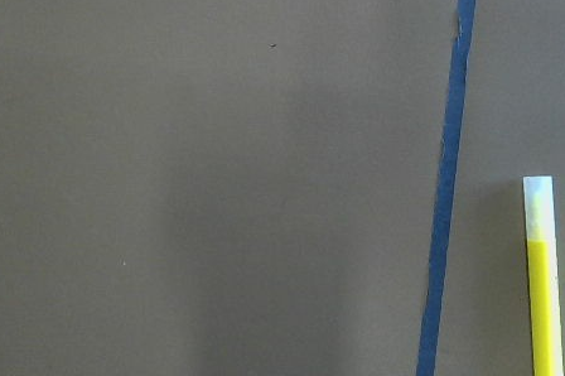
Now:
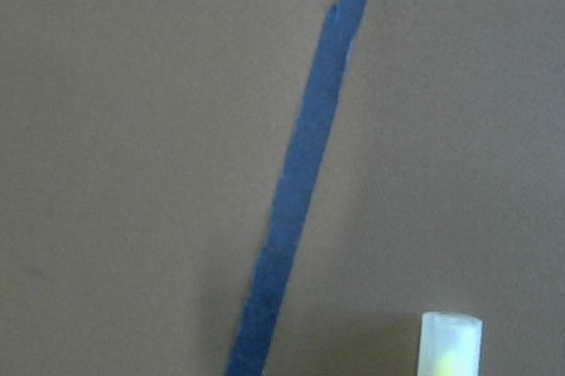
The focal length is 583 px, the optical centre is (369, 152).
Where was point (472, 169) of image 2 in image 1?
[536, 106]
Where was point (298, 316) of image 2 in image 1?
[463, 188]
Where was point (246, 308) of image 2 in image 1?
[438, 188]
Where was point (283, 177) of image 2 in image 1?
[445, 124]
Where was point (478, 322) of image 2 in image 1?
[549, 177]
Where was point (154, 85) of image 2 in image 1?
[377, 91]
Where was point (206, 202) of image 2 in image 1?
[411, 142]
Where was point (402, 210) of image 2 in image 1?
[505, 131]
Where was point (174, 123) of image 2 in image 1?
[390, 107]
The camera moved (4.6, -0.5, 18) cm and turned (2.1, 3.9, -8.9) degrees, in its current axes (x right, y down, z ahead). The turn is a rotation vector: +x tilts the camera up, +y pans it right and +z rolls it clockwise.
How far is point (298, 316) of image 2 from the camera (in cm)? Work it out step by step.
In image 1: (463, 188)
Lens distortion: small
With the camera's turn undone = (463, 188) rotated by (-2.1, -3.9, 8.9) degrees = (415, 220)
Parallax in x = 415 - 298 = 117 px
Pixels from centre = 415 - 369 = 46 px
Depth = (focal length · move right - pixels from centre · move ahead) / parallax = (583 · 4.6 - 46 · 18) / 117 = (2681.8 - 828) / 117 = 1853.8 / 117 = 15.8 cm
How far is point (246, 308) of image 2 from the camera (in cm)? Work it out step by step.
In image 1: (438, 188)
Lens distortion: small
With the camera's turn undone = (438, 188) rotated by (-2.1, -3.9, 8.9) degrees = (390, 216)
Parallax in x = 390 - 246 = 144 px
Pixels from centre = 390 - 369 = 21 px
Depth = (focal length · move right - pixels from centre · move ahead) / parallax = (583 · 4.6 - 21 · 18) / 144 = (2681.8 - 378) / 144 = 2303.8 / 144 = 16.0 cm
